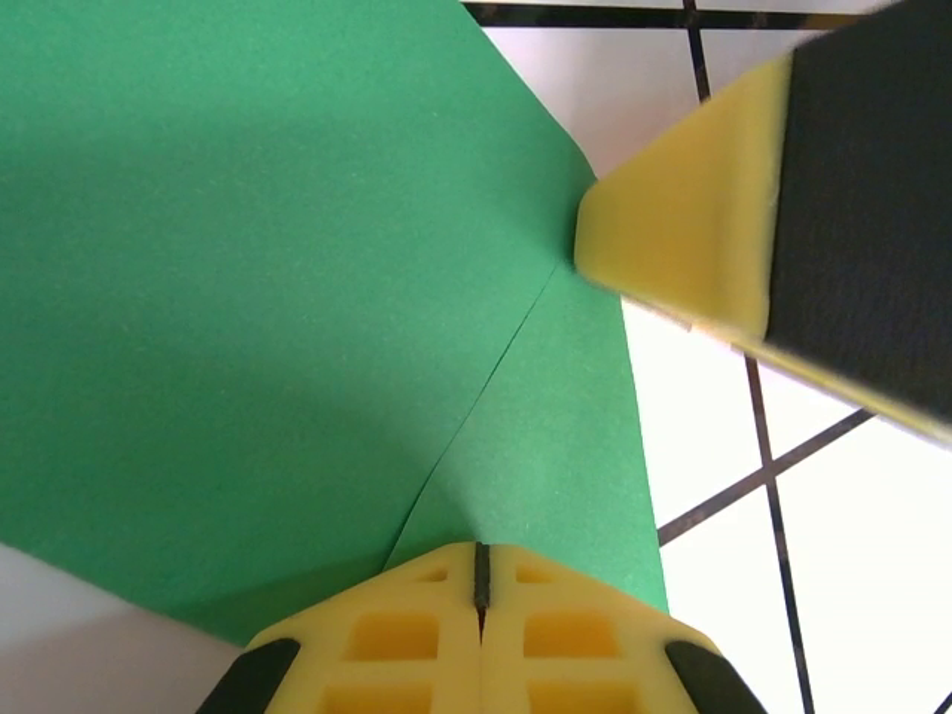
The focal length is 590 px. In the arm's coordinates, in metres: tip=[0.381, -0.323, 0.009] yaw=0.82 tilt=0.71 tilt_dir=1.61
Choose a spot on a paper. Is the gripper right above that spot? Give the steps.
Paper: pixel (298, 283)
Where the gripper would land: (471, 568)
Error right in the image: about -0.029 m
Error up in the image: about 0.044 m
Image right, in the arm's axes = (cos(yaw), sin(yaw)) = (cos(0.82), sin(0.82)) = (0.682, 0.731)
Image up, in the arm's axes = (-sin(yaw), cos(yaw)) = (-0.731, 0.682)
Move = error right * image right + error up * image up = -0.029 * (0.682, 0.731) + 0.044 * (-0.731, 0.682) = (-0.052, 0.009) m
Goal = tip + move = (0.381, -0.323) + (-0.052, 0.009) = (0.329, -0.314) m
Length of the move = sqrt((-0.052)^2 + 0.009^2) = 0.053 m
Lined up (within 0.02 m)? 0.053 >= 0.02, so no
